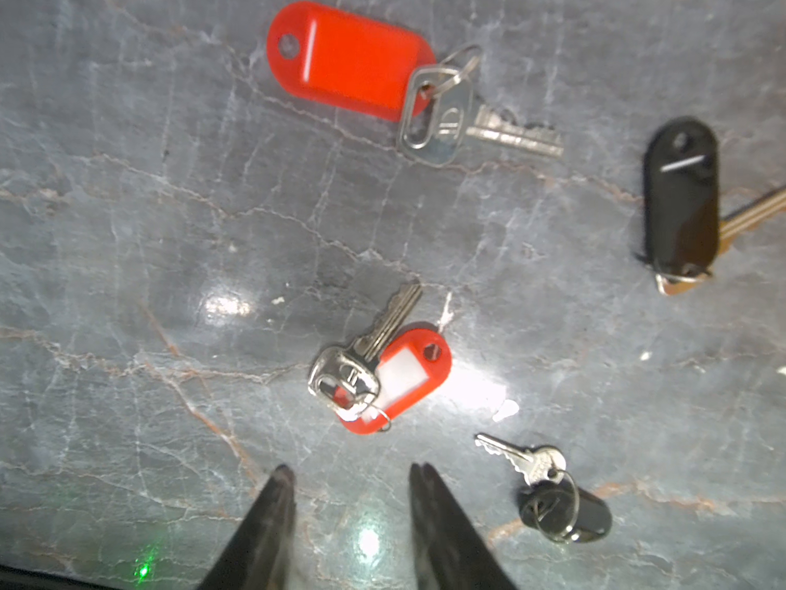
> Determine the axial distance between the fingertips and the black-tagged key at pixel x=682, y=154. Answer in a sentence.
The along-axis distance from the fingertips to the black-tagged key at pixel x=682, y=154 works out to 53 millimeters.
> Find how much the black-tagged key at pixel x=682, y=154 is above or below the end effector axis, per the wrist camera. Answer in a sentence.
In the gripper's frame, the black-tagged key at pixel x=682, y=154 sits relative to its pointing line, up or down, at 71 millimeters up.
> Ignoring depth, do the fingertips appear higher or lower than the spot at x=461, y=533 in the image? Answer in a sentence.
The fingertips are higher in the image.
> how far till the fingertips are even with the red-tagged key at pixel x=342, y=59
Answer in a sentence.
Only counting the approach direction, the red-tagged key at pixel x=342, y=59 is forward of the fingertip plane by 51 millimeters.
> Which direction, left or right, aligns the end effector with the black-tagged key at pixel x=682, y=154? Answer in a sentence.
Relative to my fingers, the black-tagged key at pixel x=682, y=154 is on my right.
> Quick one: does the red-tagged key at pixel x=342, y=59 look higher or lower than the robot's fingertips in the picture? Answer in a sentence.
The red-tagged key at pixel x=342, y=59 is higher in the picture.
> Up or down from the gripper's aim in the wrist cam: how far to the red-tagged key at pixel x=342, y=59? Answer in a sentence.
The TCP, moving up or down in the tool frame to center on the red-tagged key at pixel x=342, y=59, needs to go 96 millimeters up.
